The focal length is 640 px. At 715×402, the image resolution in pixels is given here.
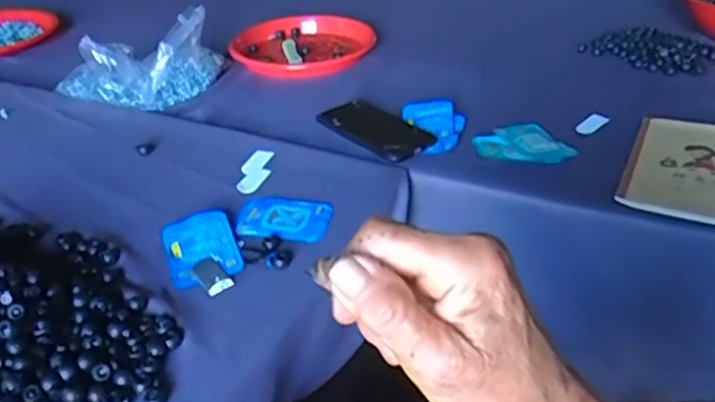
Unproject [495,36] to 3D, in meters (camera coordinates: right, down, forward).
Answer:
(0.233, -0.278, 1.090)

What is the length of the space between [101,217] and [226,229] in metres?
0.15

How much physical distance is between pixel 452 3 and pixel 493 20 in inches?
3.29

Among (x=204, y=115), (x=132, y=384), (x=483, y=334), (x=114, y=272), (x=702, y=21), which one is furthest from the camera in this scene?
(x=702, y=21)

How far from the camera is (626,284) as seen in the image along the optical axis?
0.70 meters

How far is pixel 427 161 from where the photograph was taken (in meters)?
0.74

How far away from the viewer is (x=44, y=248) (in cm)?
61.2

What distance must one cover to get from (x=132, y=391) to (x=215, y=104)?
488mm

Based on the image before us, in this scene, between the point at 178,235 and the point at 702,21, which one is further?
the point at 702,21

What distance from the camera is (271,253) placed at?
604mm

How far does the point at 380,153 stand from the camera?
29.34 inches

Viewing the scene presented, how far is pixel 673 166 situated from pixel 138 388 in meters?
0.59

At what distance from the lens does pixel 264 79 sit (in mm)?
962

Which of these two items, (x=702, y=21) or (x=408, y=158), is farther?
(x=702, y=21)

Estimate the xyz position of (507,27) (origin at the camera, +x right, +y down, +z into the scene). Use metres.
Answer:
(0.252, -0.292, 1.078)

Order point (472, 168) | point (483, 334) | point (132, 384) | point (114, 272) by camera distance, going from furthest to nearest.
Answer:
point (472, 168), point (114, 272), point (132, 384), point (483, 334)

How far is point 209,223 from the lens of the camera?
639 millimetres

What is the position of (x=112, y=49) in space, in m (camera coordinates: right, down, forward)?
(-0.338, -0.209, 0.882)

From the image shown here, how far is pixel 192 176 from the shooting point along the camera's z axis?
2.408 ft

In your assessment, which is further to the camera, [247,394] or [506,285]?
[247,394]

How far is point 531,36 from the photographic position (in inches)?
41.17

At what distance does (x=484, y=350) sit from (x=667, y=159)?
0.57m

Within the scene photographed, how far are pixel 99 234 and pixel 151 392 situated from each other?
0.22 meters
